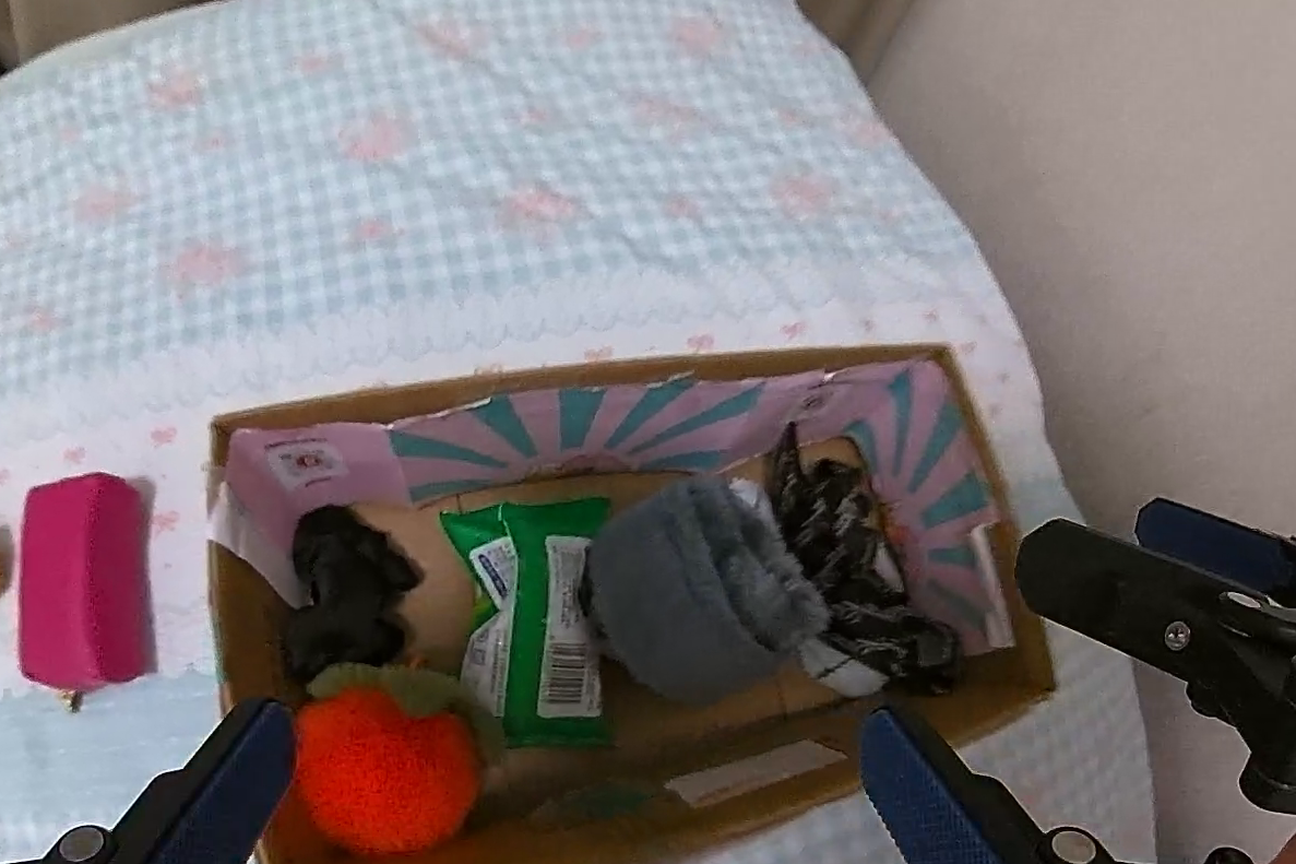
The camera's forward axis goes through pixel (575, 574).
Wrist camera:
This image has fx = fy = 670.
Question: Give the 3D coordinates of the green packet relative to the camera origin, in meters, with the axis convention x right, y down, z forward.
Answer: (-0.012, 0.048, 0.286)

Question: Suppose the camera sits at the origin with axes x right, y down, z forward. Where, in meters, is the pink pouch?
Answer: (-0.249, 0.037, 0.271)

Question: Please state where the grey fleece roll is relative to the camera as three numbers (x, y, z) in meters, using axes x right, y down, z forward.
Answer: (0.049, 0.030, 0.257)

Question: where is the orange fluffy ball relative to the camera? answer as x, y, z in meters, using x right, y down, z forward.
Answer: (-0.072, 0.094, 0.231)

